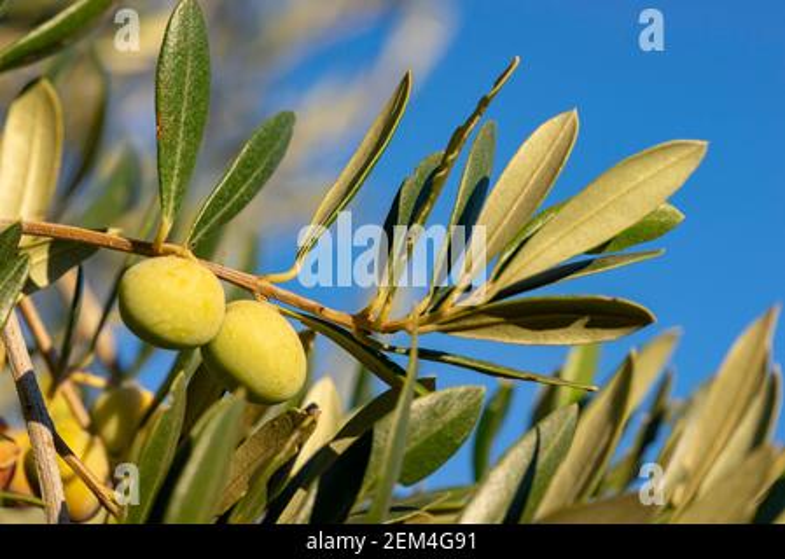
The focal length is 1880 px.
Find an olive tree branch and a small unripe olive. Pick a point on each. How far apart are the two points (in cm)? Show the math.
Olive tree branch: at (214, 266), depth ≈ 38.1 cm
Small unripe olive: at (172, 303), depth ≈ 36.6 cm
Gap in the image plane ≈ 1.0 cm
Depth gap = 38.1 - 36.6 = 1.5 cm
Total distance = √(gap in the image plane² + depth gap²) = √(1.0² + 1.5²) = 1.8 cm
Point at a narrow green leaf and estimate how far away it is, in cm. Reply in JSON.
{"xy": [548, 320], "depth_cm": 37.2}
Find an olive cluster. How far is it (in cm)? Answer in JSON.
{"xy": [214, 327], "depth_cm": 37.0}
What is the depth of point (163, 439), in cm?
34.2
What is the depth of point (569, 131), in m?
0.375
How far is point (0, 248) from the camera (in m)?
0.365
